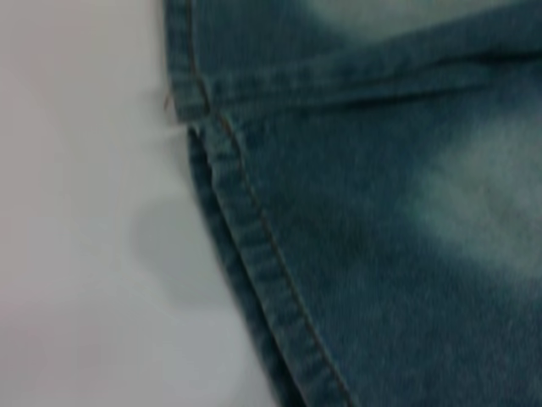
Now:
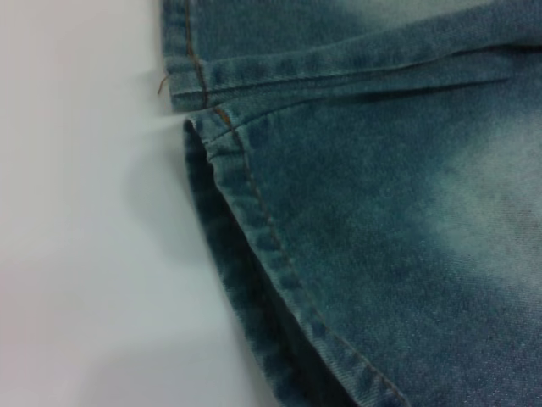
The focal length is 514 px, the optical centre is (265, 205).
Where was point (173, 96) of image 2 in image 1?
[178, 109]
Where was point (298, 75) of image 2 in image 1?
[291, 85]
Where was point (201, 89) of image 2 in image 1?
[203, 101]
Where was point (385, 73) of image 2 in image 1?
[370, 80]
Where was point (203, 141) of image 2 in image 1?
[205, 146]
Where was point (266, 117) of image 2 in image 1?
[262, 122]
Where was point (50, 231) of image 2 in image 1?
[69, 228]
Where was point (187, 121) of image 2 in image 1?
[191, 129]
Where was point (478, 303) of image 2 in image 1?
[466, 285]
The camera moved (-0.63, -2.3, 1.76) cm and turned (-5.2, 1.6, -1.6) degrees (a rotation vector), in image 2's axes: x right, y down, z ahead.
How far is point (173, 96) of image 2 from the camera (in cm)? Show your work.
Same point in image 1: (178, 109)
Lens distortion: small
Corrected for the turn = (178, 109) rotated by (5.2, -1.6, 1.6) degrees = (165, 56)
Shift in y = 56 - 96 = -40 px
Pixels from centre = 56 - 205 = -149 px
Depth = (focal length * move down - pixels from centre * move ahead) / shift = (514 * (-2.3) - (-149) * 1.76) / (-40) = (-1182.2 - (-262.24)) / (-40) = -919.96 / (-40) = 23.0 cm
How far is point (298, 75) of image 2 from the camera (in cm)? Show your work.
Same point in image 1: (291, 85)
Lens distortion: small
Corrected for the turn = (291, 85) rotated by (5.2, -1.6, 1.6) degrees = (281, 35)
Shift in y = 35 - 75 = -40 px
Pixels from centre = 35 - 205 = -170 px
Depth = (focal length * move down - pixels from centre * move ahead) / shift = (514 * (-2.3) - (-170) * 1.76) / (-40) = (-1182.2 - (-299.2)) / (-40) = -883 / (-40) = 22.1 cm
